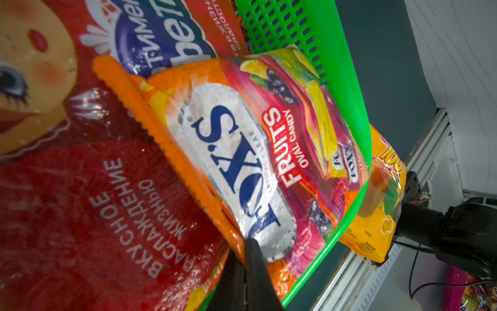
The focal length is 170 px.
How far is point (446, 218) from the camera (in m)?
0.297
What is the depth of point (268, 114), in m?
0.092
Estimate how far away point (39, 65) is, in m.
0.063
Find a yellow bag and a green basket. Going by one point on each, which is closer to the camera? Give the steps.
Yellow bag: pixel (368, 234), depth ≈ 20.4 cm
Green basket: pixel (304, 23), depth ≈ 13.8 cm
Compare the depths: 13.8 < 20.4
Answer: green basket
